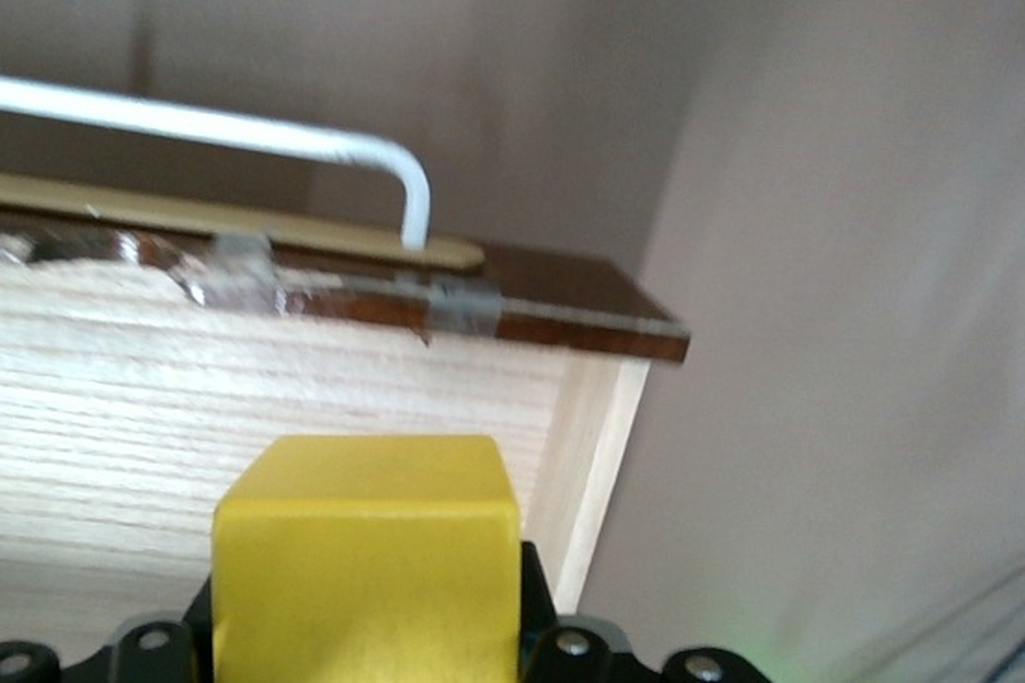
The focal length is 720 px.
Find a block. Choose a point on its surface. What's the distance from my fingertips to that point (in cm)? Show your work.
Where the fingertips would meet: pixel (387, 579), depth ≈ 16.4 cm
Block: pixel (365, 574), depth ≈ 11.9 cm
Forward = object depth - fingertip depth = 11.9 - 16.4 = -4.5 cm
Right of the fingertips ≈ -0.1 cm
Down from the fingertips ≈ -1.7 cm
Straight-line distance = √(forward² + right² + down²) = √((-4.5)² + (-0.1)² + (-1.7)²) = 4.8 cm
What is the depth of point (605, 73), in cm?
34.7
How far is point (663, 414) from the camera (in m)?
0.428
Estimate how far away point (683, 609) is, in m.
0.494
